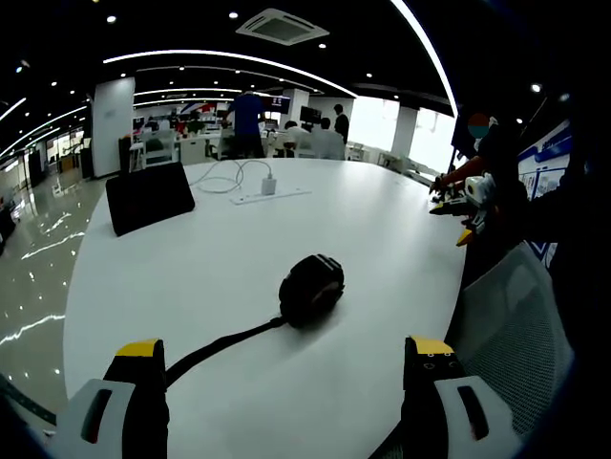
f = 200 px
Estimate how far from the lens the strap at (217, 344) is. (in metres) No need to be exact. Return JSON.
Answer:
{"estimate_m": 0.2}
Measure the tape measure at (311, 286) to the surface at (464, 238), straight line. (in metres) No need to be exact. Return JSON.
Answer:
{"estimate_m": 0.4}
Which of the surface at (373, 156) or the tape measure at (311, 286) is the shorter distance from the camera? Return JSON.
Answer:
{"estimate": "tape measure at (311, 286)"}
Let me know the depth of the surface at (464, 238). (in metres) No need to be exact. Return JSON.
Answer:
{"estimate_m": 0.4}
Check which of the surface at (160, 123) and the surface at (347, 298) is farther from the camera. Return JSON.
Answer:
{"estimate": "surface at (160, 123)"}
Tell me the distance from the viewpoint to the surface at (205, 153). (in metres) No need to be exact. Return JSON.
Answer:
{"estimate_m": 2.9}
